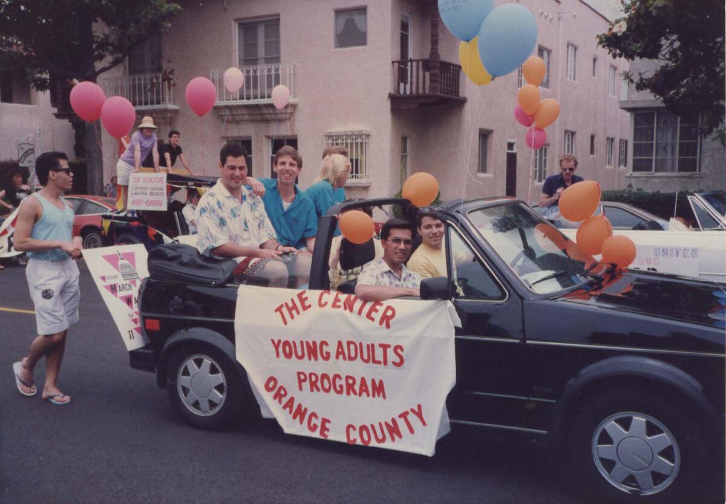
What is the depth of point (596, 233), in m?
5.051
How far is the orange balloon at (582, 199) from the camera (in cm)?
507.0
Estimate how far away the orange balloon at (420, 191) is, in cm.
496.5
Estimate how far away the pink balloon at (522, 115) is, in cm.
807.0
